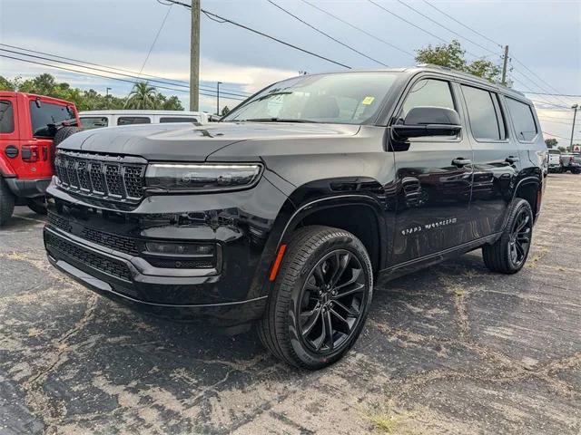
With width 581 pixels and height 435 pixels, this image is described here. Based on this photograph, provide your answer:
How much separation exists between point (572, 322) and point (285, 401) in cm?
261

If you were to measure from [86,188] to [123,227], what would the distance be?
1.72 ft

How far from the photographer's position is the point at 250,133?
2.61 m

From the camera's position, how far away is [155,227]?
225 cm

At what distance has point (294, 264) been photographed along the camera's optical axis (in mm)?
2508

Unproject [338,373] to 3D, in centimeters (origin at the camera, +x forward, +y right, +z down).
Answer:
(279, 28, 92)

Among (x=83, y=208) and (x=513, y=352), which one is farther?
(x=513, y=352)

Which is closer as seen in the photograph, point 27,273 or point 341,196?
point 341,196

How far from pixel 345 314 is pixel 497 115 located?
2.93m

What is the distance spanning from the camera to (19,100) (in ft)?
22.0

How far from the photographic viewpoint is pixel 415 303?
4047 millimetres

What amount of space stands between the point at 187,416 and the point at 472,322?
2.34 metres

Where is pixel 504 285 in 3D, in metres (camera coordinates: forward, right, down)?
(4.68, 2.10, 0.67)

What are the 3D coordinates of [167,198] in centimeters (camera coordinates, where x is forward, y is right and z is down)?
(227, -59, -9)

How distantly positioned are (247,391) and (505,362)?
1.65m

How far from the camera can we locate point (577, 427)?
2.34 metres

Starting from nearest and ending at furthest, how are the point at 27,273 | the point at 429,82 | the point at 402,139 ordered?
the point at 402,139 < the point at 429,82 < the point at 27,273

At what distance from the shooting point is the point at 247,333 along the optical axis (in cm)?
325

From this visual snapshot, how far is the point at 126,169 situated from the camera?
7.82 feet

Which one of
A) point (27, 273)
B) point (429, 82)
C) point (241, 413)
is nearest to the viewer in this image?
point (241, 413)

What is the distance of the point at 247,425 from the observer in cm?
227

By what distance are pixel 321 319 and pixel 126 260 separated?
1.15 meters

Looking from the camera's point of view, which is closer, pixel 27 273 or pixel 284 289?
pixel 284 289
